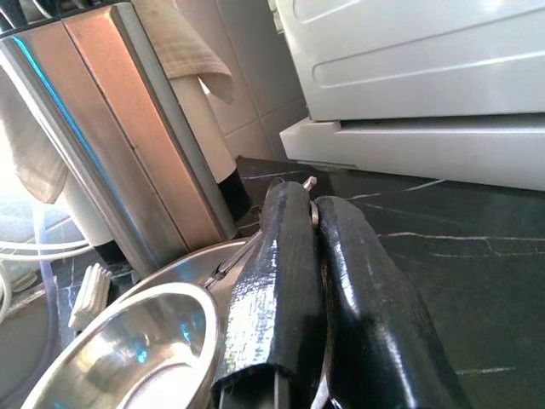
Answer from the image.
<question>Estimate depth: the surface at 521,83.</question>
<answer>Depth: 25.8 cm.</answer>
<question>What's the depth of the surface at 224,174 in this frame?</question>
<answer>40.4 cm from the camera.</answer>
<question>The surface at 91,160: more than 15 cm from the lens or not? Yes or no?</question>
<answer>Yes</answer>
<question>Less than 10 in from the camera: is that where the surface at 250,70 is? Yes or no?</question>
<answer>No</answer>
